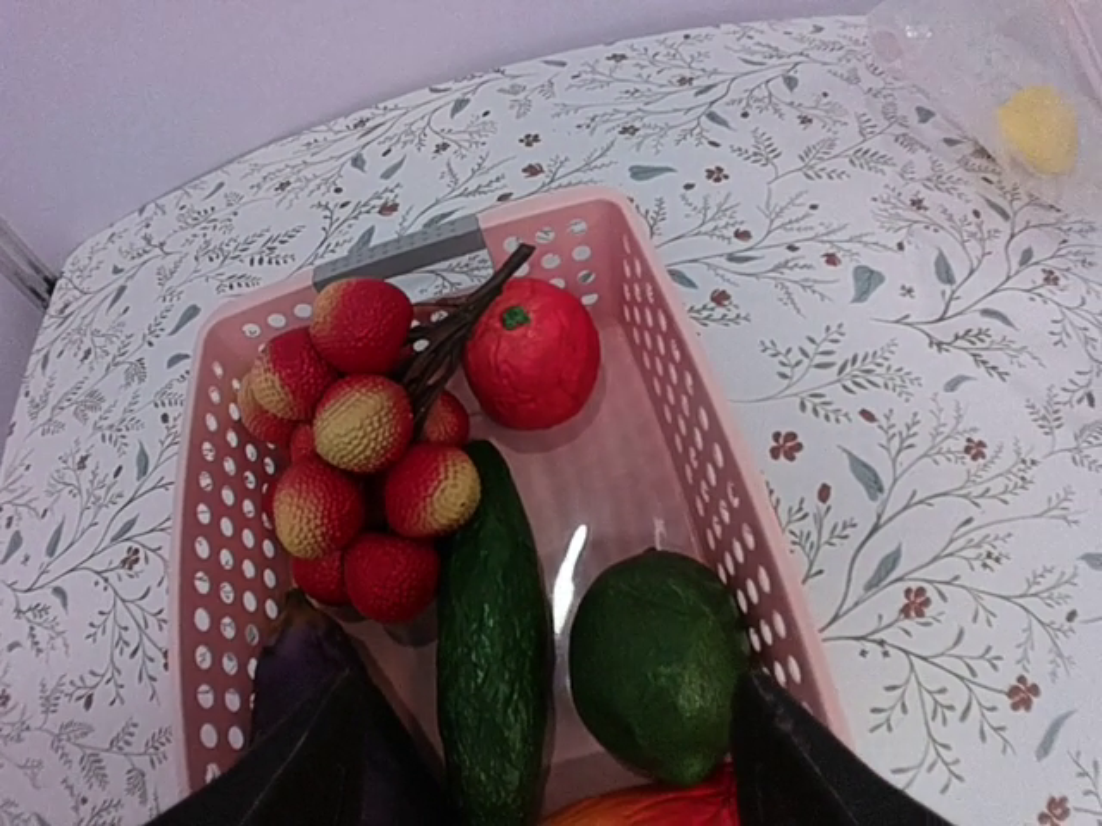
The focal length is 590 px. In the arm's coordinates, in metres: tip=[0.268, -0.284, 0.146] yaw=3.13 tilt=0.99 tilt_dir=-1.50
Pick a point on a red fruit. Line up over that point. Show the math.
Red fruit: at (534, 348)
Where the gripper would land: (586, 711)
Error right in the picture ≈ -0.016 m
Error up in the picture ≈ 0.136 m
Picture right, in the arm's axes = (cos(yaw), sin(yaw)) = (cos(3.13), sin(3.13)) = (-1.000, 0.012)
Picture up, in the arm's axes = (-sin(yaw), cos(yaw)) = (-0.012, -1.000)
Move = error right × picture right + error up × picture up = -0.016 × (-1.000, 0.012) + 0.136 × (-0.012, -1.000) = (0.014, -0.136) m
Target = tip + move = (0.268, -0.284) + (0.014, -0.136) = (0.282, -0.420) m
Distance to move = √(0.014² + (-0.136)²) = 0.137 m
Lined up to begin with (within 0.02 m)? 0.137 ≥ 0.02, so no
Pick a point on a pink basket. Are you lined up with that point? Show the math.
Pink basket: at (651, 468)
Where the gripper would land: (586, 711)
Error right in the picture ≈ 0.029 m
Error up in the picture ≈ 0.106 m
Picture right, in the arm's axes = (cos(yaw), sin(yaw)) = (cos(3.13), sin(3.13)) = (-1.000, 0.012)
Picture up, in the arm's axes = (-sin(yaw), cos(yaw)) = (-0.012, -1.000)
Move = error right × picture right + error up × picture up = 0.029 × (-1.000, 0.012) + 0.106 × (-0.012, -1.000) = (-0.030, -0.106) m
Target = tip + move = (0.268, -0.284) + (-0.030, -0.106) = (0.238, -0.390) m
Distance to move = √((-0.030)² + (-0.106)²) = 0.110 m
Lined up (within 0.02 m)? 0.110 ≥ 0.02, so no
